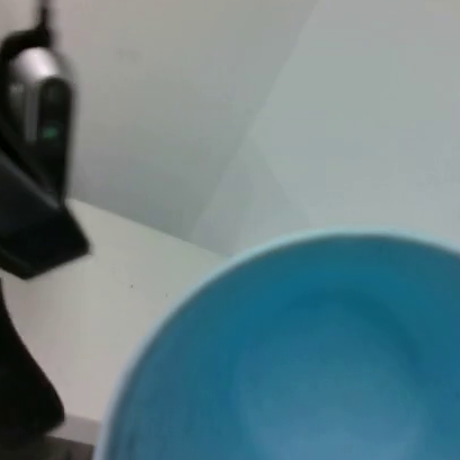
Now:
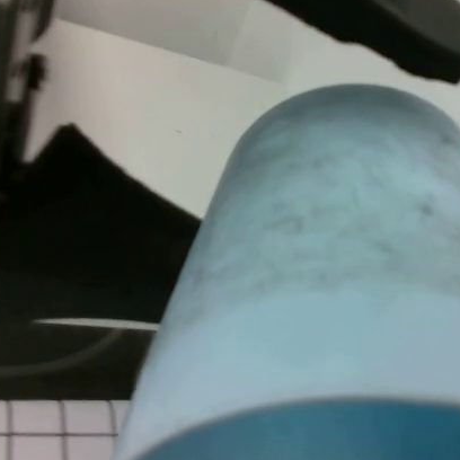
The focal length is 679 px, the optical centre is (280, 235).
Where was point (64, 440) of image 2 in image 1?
out of view
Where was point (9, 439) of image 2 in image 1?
out of view
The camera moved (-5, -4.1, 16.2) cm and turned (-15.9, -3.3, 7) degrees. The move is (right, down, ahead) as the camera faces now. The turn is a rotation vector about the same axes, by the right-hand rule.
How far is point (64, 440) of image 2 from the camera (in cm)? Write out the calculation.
In image 1: out of view, so can't triangulate
Depth by eye ≈ 52.0 cm
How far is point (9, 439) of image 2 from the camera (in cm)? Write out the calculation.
In image 1: out of view, so can't triangulate
Depth by eye ≈ 50.4 cm
